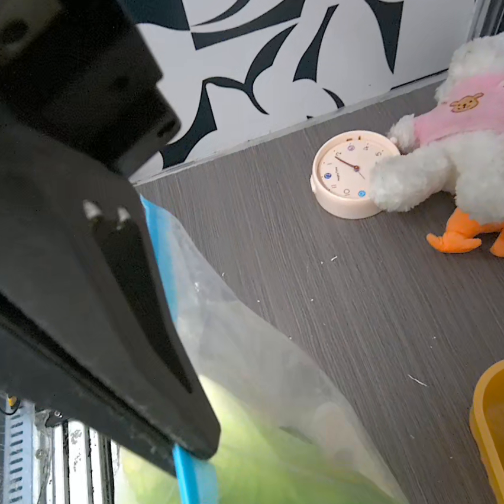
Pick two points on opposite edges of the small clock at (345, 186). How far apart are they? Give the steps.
Real span ≈ 13.3 cm
Opposite edges: (336, 217), (364, 130)
Apparent span = √((364 − 336)² + (217 − 130)²) = 91 px
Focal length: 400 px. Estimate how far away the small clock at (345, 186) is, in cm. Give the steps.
Depth = focal length × real span ÷ apparent span = 400 × 13.3 ÷ 91 = 58.5 cm
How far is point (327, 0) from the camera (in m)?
0.582
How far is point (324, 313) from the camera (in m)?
0.521
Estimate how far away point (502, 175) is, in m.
0.416
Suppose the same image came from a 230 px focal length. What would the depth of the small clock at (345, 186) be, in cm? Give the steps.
Depth = focal length × real span ÷ apparent span = 230 × 13.3 ÷ 91 = 33.6 cm
